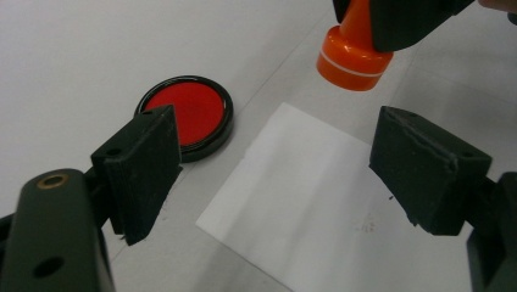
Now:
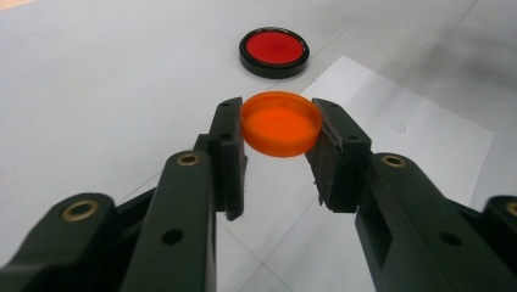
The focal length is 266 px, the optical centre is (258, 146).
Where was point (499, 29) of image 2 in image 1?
[485, 21]
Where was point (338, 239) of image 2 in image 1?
out of view
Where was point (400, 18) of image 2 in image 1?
hidden
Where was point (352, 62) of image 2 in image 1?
[297, 111]
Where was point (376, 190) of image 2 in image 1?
on the gripper
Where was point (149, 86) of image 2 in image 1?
[1, 212]
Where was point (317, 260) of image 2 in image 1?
out of view
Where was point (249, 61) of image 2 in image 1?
hidden
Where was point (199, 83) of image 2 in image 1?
hidden
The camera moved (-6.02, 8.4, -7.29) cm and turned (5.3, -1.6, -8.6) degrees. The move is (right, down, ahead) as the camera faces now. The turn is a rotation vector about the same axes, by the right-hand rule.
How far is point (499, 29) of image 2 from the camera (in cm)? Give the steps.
In image 1: (485, 21)
Lens distortion: small
Without the rotation = (485, 21) rotated by (-5.3, 1.6, 8.6) degrees = (505, 82)
Shift in y = 82 - 29 = 53 px
Pixels from centre = 82 - 146 = -64 px
Depth = (focal length × move down - pixels from centre × move ahead) / shift = (266 × 8.4 - (-64) × (-7.29)) / 53 = (2234.4 - 466.56) / 53 = 1767.84 / 53 = 33.4 cm
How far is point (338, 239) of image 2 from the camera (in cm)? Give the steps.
In image 1: out of view, so can't triangulate
Depth by eye ≈ 16.4 cm
